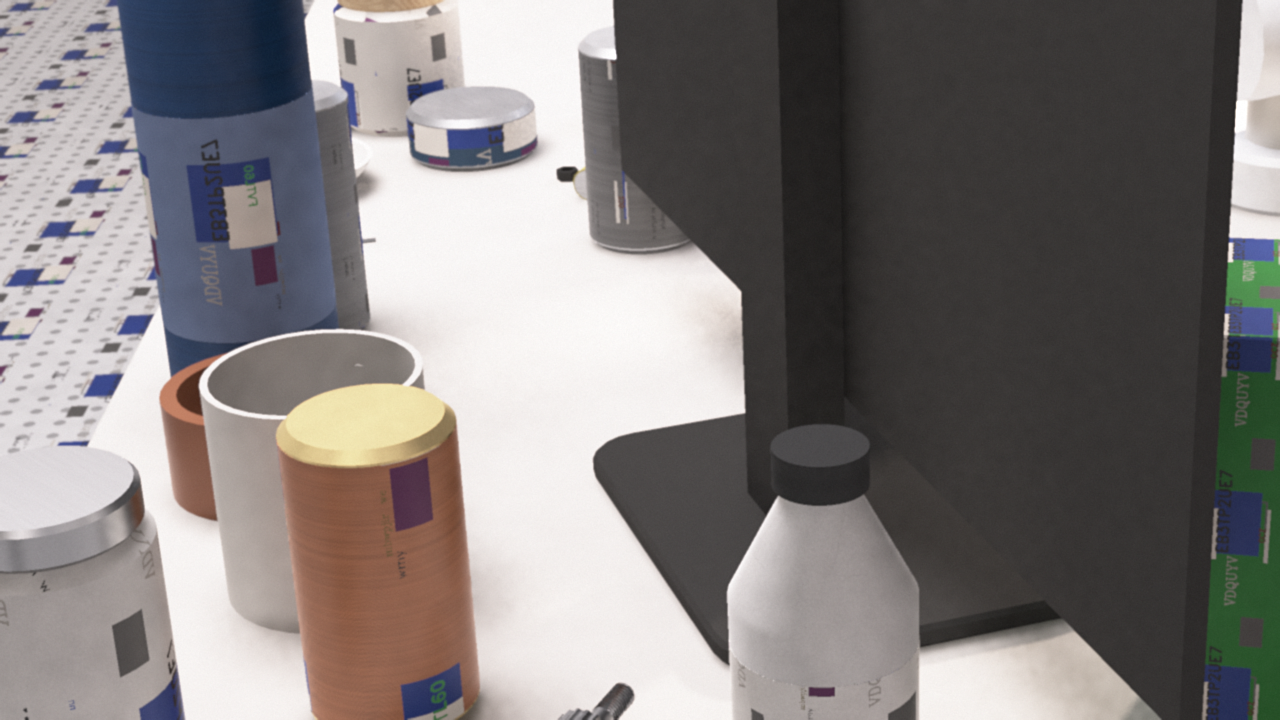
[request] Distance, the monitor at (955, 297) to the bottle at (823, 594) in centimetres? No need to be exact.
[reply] 17 cm
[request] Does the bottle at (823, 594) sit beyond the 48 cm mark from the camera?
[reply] yes
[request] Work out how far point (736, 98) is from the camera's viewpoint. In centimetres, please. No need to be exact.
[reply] 94 cm
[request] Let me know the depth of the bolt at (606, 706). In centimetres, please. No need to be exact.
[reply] 84 cm
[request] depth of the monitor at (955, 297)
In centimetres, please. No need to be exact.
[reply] 82 cm
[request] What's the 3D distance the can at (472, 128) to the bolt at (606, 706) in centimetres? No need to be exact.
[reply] 68 cm
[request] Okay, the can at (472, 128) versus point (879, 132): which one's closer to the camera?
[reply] point (879, 132)
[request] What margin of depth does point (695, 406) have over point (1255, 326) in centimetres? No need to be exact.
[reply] 38 cm
